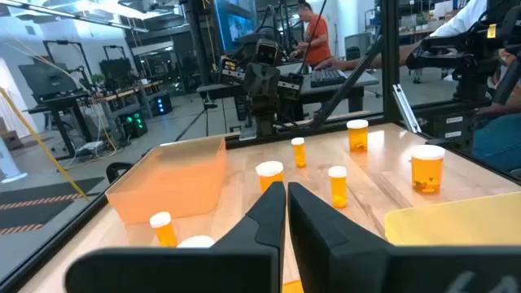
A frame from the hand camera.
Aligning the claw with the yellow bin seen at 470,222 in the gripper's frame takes 20.9 centimeters to the right and 11.1 centimeters down.
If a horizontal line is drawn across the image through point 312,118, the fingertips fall below it.
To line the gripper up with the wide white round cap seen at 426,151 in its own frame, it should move 23.5 centimeters to the right and 8.3 centimeters down.
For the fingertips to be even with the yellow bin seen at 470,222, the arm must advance 13.6 centimeters.
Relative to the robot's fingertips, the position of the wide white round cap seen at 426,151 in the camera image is higher.
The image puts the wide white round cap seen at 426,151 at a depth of 39.4 centimeters.
